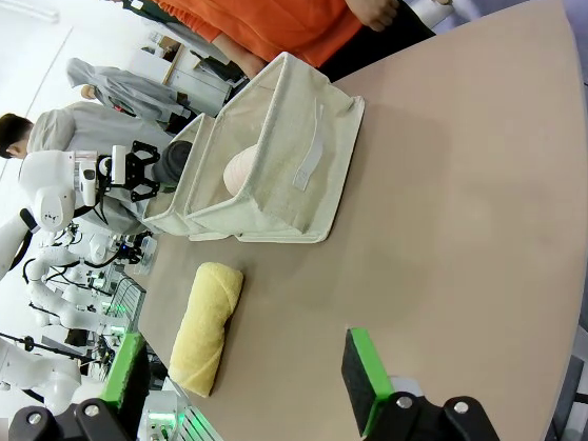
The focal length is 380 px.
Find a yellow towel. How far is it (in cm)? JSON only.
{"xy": [204, 325], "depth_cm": 59.8}
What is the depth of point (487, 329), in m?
0.255
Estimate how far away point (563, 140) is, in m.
0.228
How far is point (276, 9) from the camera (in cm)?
69.3
